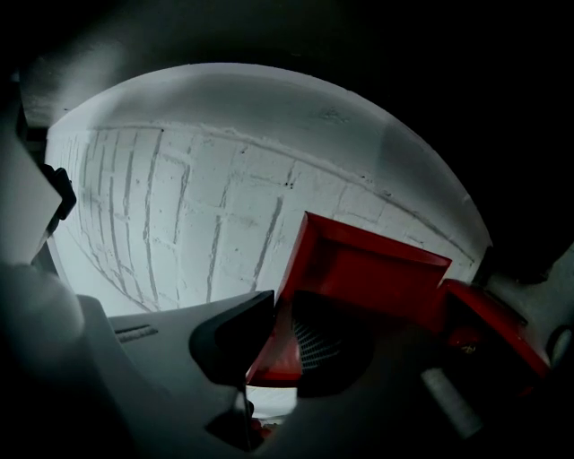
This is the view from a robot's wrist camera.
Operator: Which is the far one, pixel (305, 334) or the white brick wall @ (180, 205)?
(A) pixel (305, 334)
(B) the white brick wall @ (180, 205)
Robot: B
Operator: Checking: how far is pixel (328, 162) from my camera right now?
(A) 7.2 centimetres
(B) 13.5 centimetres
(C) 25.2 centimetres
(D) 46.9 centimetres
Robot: B
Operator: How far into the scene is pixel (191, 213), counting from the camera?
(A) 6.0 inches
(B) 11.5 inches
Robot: A
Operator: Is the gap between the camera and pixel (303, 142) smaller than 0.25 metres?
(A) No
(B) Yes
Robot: B
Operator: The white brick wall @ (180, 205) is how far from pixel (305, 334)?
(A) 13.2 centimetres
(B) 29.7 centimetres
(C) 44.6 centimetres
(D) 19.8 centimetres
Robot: D
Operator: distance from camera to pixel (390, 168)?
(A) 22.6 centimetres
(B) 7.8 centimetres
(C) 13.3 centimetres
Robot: C
